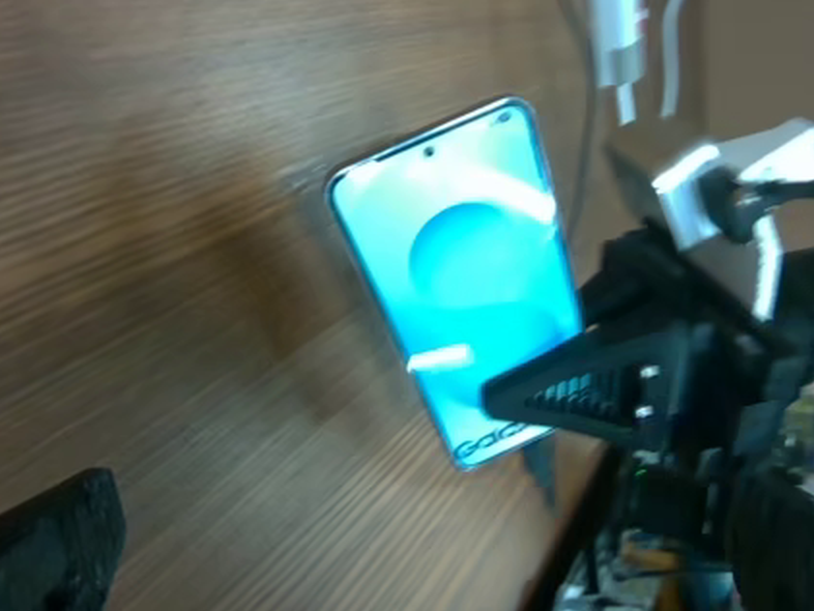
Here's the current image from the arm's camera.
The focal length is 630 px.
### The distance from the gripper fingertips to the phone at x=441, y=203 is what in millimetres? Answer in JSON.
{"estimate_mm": 126}

